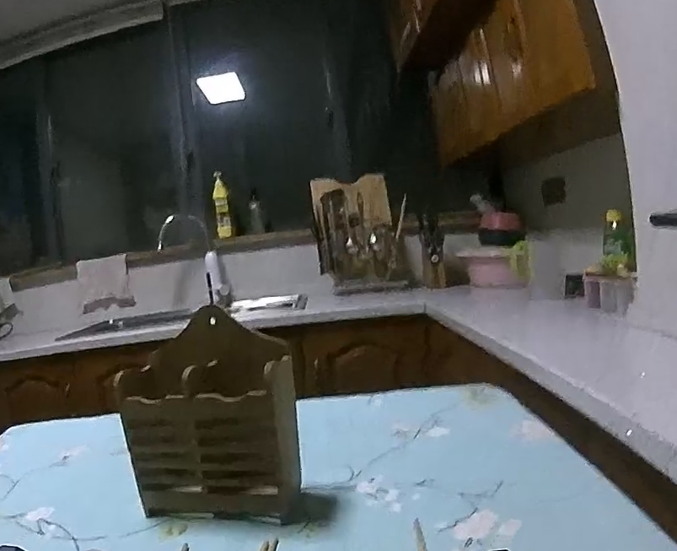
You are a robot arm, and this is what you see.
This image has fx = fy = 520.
Question: Out of the surface at column 101, row 184 and the surface at column 606, row 207, which one is the farther away?
Answer: surface at column 101, row 184

Question: does the camera sit more than 2.3 m from the surface at column 555, row 293
Reply YES or NO.
Answer: NO

Question: What's the z-distance of the surface at column 114, row 114 from the camera, in m? Leave out the unit.
Answer: 2.13

Question: Is the surface at column 621, row 114 nearer to the point the photo was taken from than the surface at column 169, row 126? Reply YES or NO.
Answer: YES

Question: How far away from the viewer does the surface at column 629, row 548 sit, in m? Leave out the unit.
Answer: 0.31

